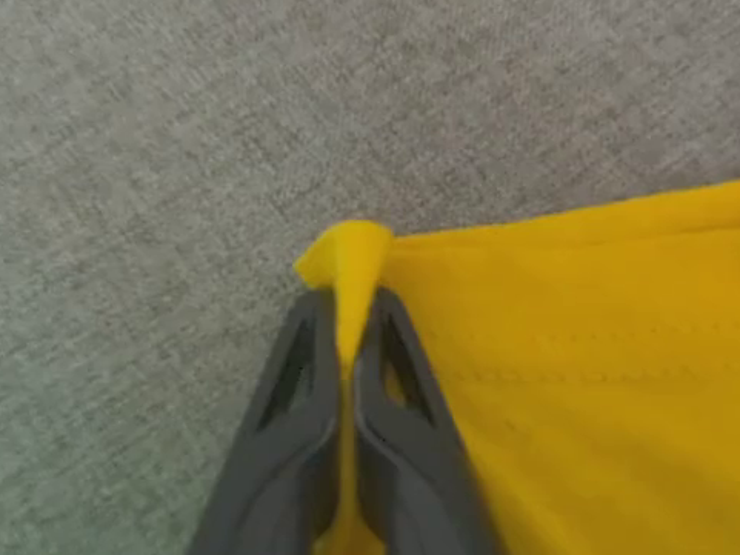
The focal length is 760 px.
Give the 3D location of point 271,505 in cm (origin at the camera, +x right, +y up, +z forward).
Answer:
(-0.9, -2.0, 7.0)

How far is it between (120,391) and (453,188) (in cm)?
5.6

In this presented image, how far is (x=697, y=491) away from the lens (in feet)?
0.336

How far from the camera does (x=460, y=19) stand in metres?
0.126

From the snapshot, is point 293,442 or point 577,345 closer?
point 293,442

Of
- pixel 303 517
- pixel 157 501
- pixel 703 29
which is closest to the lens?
pixel 303 517

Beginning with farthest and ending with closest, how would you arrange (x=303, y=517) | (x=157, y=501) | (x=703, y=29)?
(x=703, y=29)
(x=157, y=501)
(x=303, y=517)

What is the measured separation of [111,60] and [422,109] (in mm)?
53

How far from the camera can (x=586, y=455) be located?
4.10 inches

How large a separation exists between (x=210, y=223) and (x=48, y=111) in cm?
3.5

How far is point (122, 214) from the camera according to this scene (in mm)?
116

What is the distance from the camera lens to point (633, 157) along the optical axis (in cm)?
11.7

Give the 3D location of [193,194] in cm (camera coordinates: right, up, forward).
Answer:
(-2.7, 1.3, 11.7)

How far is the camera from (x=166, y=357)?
0.109 metres

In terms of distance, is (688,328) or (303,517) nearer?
(303,517)

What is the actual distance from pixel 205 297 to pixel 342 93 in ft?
0.130

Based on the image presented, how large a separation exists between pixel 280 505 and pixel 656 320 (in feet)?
0.204

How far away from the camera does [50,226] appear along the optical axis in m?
0.116

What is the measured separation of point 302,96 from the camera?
0.122 meters

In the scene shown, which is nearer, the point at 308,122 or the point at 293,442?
the point at 293,442

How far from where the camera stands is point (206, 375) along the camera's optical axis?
10.8cm

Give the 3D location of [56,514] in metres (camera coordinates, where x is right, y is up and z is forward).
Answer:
(-0.041, -0.031, 0.102)
